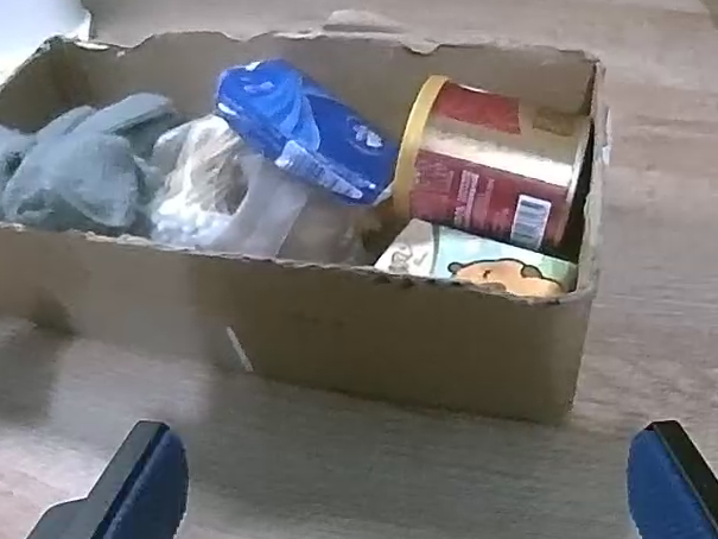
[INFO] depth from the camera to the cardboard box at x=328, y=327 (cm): 21
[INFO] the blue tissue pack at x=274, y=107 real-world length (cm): 7
